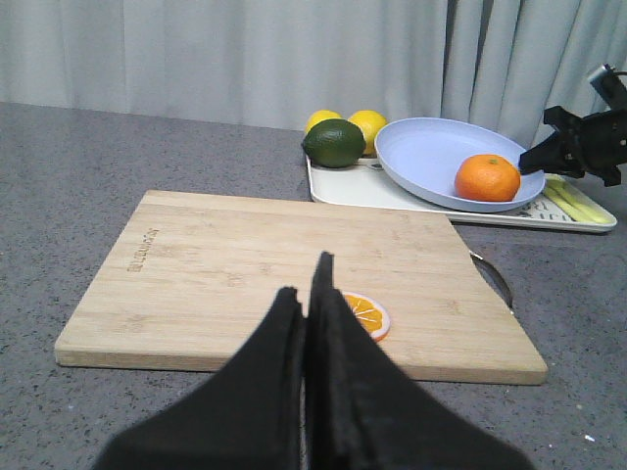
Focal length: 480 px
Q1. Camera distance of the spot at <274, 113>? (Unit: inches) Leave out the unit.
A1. 32.3

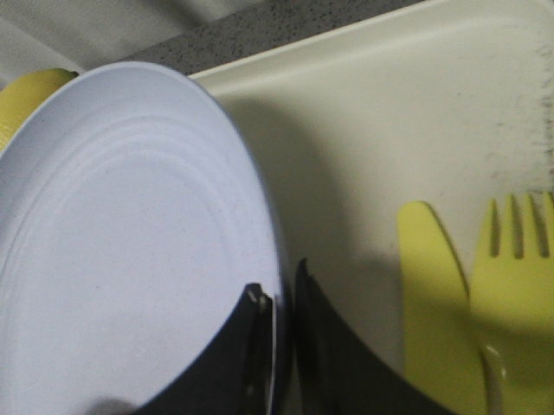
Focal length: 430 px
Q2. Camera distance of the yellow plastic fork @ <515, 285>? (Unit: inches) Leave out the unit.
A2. 4.6

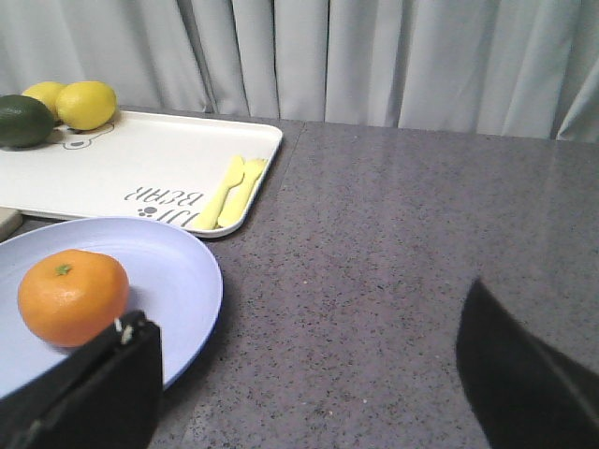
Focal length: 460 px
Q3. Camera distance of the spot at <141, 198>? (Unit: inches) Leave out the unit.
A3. 20.4

